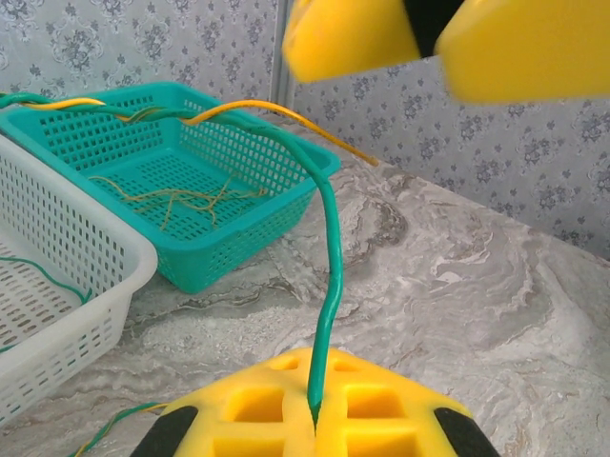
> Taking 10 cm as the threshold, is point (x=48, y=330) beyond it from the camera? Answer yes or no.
Yes.
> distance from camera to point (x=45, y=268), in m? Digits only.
0.387
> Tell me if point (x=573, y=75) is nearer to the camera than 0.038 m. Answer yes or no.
No.
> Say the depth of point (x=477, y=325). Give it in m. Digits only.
0.430
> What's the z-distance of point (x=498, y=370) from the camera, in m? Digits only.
0.384
